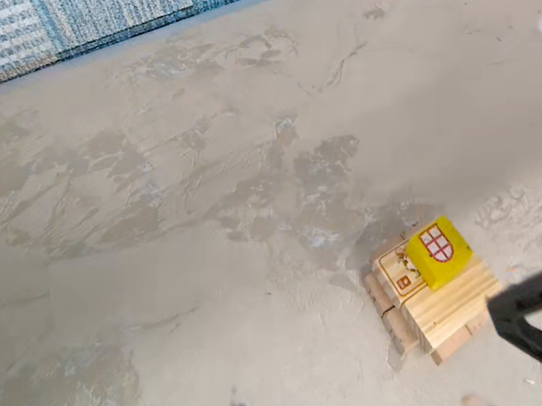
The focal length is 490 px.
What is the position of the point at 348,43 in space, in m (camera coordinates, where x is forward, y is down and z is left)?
(0.455, -0.146, -0.075)

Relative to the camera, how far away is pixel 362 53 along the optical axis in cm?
44.9

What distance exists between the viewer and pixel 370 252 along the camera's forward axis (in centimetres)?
36.2

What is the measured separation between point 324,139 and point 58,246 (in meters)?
0.203

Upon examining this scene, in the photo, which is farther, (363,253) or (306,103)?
(306,103)

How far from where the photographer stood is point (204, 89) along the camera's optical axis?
438mm

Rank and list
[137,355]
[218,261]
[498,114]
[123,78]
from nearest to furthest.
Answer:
[137,355], [218,261], [498,114], [123,78]

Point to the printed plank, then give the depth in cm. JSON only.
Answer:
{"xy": [398, 273], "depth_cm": 30.8}

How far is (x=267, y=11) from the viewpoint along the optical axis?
1.572 ft

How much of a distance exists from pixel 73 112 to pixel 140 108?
53mm

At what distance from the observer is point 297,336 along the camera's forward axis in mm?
342

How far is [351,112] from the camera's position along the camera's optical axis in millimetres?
418

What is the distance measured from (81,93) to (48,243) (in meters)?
0.127

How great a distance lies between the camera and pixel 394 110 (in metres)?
0.417

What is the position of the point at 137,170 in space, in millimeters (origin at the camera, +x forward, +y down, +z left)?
(406, -28, 100)

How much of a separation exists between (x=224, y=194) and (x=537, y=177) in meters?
0.255

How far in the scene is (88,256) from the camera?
1.240 feet

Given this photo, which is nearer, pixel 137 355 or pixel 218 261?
pixel 137 355
